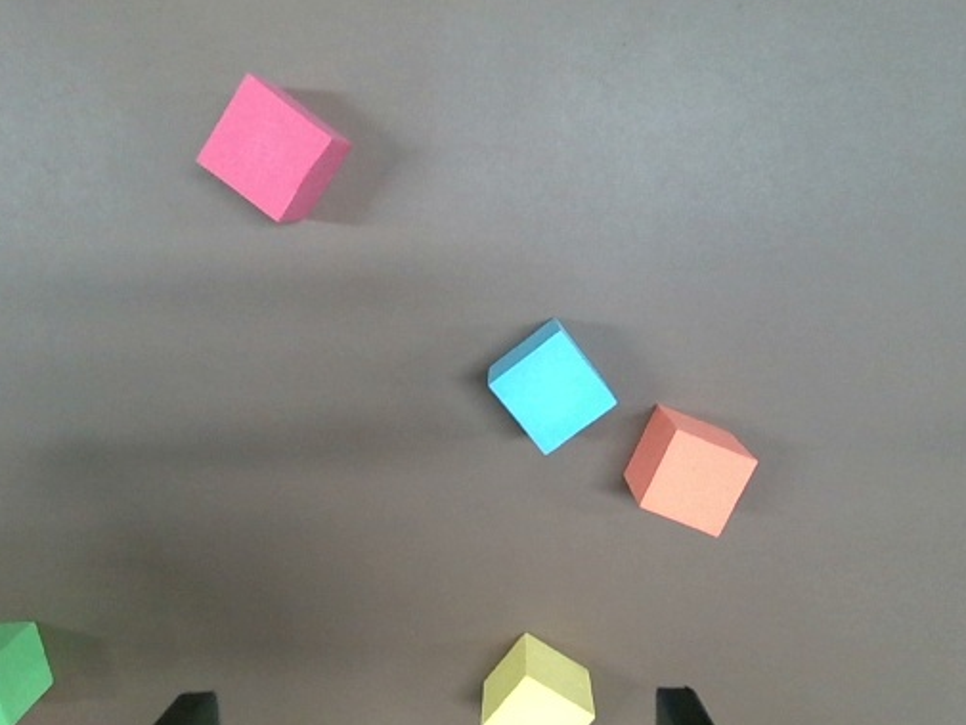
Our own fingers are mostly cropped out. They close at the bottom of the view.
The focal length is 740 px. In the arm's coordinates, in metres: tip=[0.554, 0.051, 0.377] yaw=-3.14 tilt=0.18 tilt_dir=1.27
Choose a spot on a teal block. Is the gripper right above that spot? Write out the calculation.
Teal block: pixel (546, 381)
Going straight down, the gripper lands at: (492, 383)
Error right in the image ≈ 0.034 m
Error up in the image ≈ 0.002 m
Image right, in the arm's axes = (cos(yaw), sin(yaw)) = (cos(-3.14), sin(-3.14)) = (-1.000, -0.002)
Image up, in the arm's axes = (-sin(yaw), cos(yaw)) = (0.002, -1.000)
Move = error right × image right + error up × image up = 0.034 × (-1.000, -0.002) + 0.002 × (0.002, -1.000) = (-0.034, -0.002) m
New position = tip + move = (0.554, 0.051) + (-0.034, -0.002) = (0.520, 0.049) m
Length of the move = √((-0.034)² + (-0.002)²) = 0.034 m
Lined up (within 0.02 m)? 0.034 ≥ 0.02, so no
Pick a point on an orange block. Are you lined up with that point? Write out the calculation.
Orange block: pixel (689, 467)
Going straight down, the gripper lands at: (492, 383)
Error right in the image ≈ 0.128 m
Error up in the image ≈ -0.055 m
Image right, in the arm's axes = (cos(yaw), sin(yaw)) = (cos(-3.14), sin(-3.14)) = (-1.000, -0.002)
Image up, in the arm's axes = (-sin(yaw), cos(yaw)) = (0.002, -1.000)
Move = error right × image right + error up × image up = 0.128 × (-1.000, -0.002) + (-0.055) × (0.002, -1.000) = (-0.128, 0.055) m
New position = tip + move = (0.554, 0.051) + (-0.128, 0.055) = (0.426, 0.106) m
Length of the move = √((-0.128)² + 0.055²) = 0.139 m
Lined up (within 0.02 m)? 0.139 ≥ 0.02, so no
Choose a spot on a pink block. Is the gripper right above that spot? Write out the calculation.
Pink block: pixel (268, 146)
Going straight down, the gripper lands at: (492, 383)
Error right in the image ≈ -0.130 m
Error up in the image ≈ 0.144 m
Image right, in the arm's axes = (cos(yaw), sin(yaw)) = (cos(-3.14), sin(-3.14)) = (-1.000, -0.002)
Image up, in the arm's axes = (-sin(yaw), cos(yaw)) = (0.002, -1.000)
Move = error right × image right + error up × image up = -0.130 × (-1.000, -0.002) + 0.144 × (0.002, -1.000) = (0.130, -0.144) m
New position = tip + move = (0.554, 0.051) + (0.130, -0.144) = (0.684, -0.093) m
Length of the move = √(0.130² + (-0.144)²) = 0.194 m
Lined up (within 0.02 m)? 0.194 ≥ 0.02, so no
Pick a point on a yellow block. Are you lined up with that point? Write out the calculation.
Yellow block: pixel (536, 695)
Going straight down, the gripper lands at: (492, 383)
Error right in the image ≈ 0.030 m
Error up in the image ≈ -0.234 m
Image right, in the arm's axes = (cos(yaw), sin(yaw)) = (cos(-3.14), sin(-3.14)) = (-1.000, -0.002)
Image up, in the arm's axes = (-sin(yaw), cos(yaw)) = (0.002, -1.000)
Move = error right × image right + error up × image up = 0.030 × (-1.000, -0.002) + (-0.234) × (0.002, -1.000) = (-0.030, 0.234) m
New position = tip + move = (0.554, 0.051) + (-0.030, 0.234) = (0.524, 0.285) m
Length of the move = √((-0.030)² + 0.234²) = 0.236 m
Lined up (within 0.02 m)? 0.236 ≥ 0.02, so no
